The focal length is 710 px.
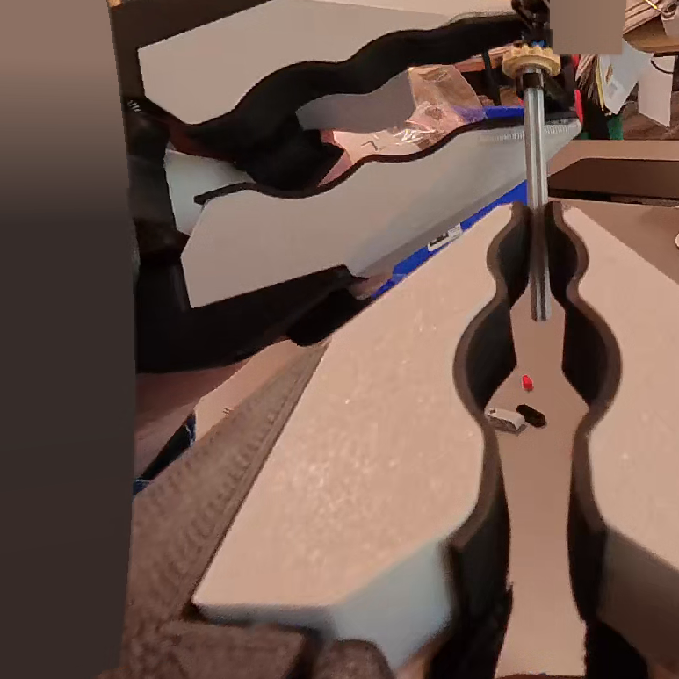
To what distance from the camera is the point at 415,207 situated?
164 mm

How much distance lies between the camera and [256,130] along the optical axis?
191 millimetres

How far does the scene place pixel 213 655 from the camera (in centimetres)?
6.7

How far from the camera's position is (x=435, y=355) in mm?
94

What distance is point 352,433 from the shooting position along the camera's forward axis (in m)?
0.09

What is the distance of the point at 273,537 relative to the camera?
0.08 m

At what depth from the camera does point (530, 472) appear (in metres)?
0.36

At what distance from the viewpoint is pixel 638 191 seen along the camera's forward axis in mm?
644
